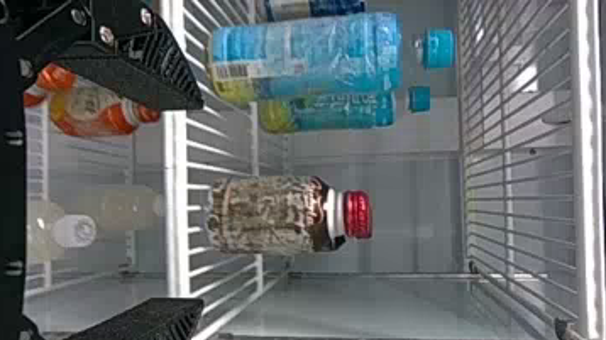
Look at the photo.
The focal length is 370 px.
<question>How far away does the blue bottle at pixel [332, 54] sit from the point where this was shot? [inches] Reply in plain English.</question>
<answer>From the lens, the blue bottle at pixel [332, 54] is about 11.7 in away.</answer>
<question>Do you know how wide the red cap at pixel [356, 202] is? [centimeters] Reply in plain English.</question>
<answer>For the red cap at pixel [356, 202], the width is 2.2 cm.</answer>
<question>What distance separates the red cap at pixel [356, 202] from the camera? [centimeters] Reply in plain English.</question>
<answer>From the lens, the red cap at pixel [356, 202] is about 29.9 cm away.</answer>
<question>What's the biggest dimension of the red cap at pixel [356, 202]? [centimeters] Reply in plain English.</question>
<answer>The span of the red cap at pixel [356, 202] along its longest direction is 3.7 cm.</answer>
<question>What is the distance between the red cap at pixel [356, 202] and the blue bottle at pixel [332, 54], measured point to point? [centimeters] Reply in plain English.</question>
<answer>The red cap at pixel [356, 202] and the blue bottle at pixel [332, 54] sit about 12.1 cm from each other.</answer>
